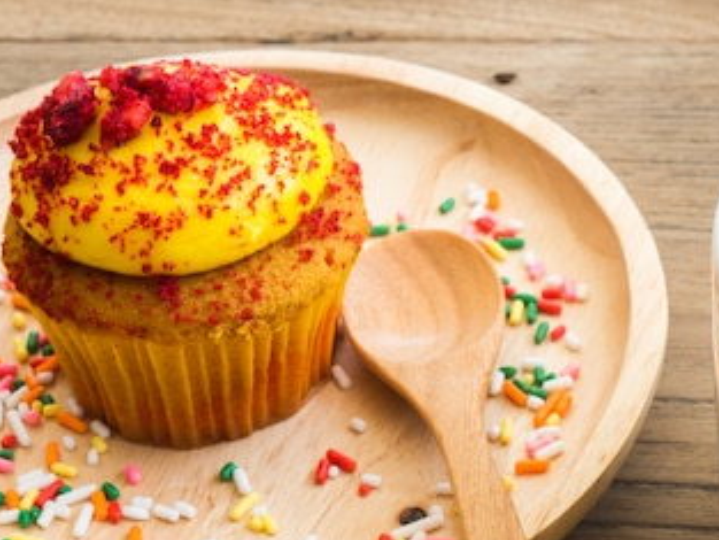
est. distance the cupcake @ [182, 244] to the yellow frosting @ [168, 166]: 1.5 centimeters.
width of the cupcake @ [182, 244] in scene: 6.8 centimeters.
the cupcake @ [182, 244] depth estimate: 53.3 centimeters.
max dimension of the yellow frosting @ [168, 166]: 6.0 centimeters.
